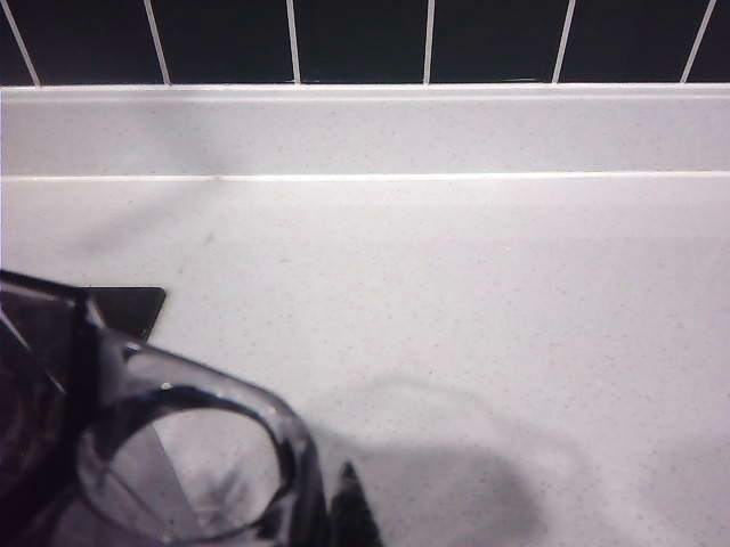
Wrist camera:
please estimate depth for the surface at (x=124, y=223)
30 centimetres
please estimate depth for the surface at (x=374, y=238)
29 centimetres
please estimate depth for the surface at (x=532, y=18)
29 centimetres
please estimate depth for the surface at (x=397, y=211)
31 centimetres
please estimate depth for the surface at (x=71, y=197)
32 centimetres
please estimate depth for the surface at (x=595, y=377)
22 centimetres
